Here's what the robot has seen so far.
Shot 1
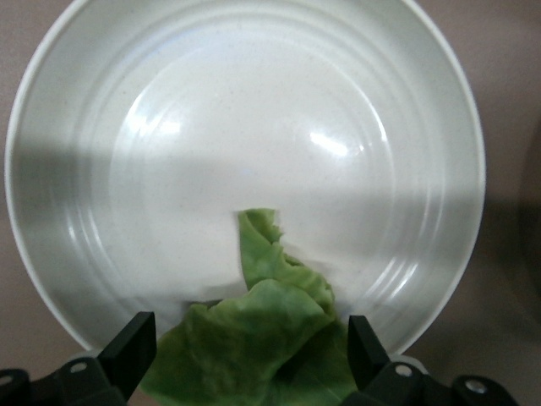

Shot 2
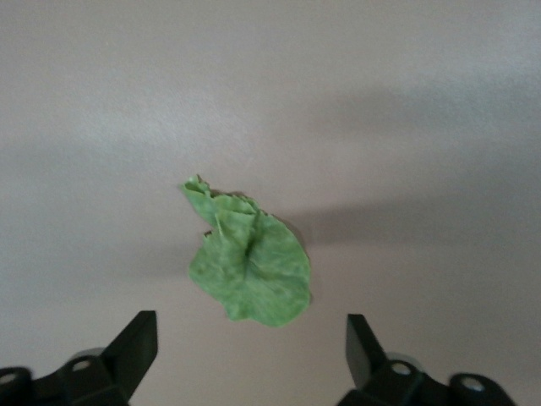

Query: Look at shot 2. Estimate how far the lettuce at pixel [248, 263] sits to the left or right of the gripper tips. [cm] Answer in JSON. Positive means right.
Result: {"right_cm": -1}
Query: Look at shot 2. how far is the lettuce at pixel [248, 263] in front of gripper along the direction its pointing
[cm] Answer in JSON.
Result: {"result_cm": 12}
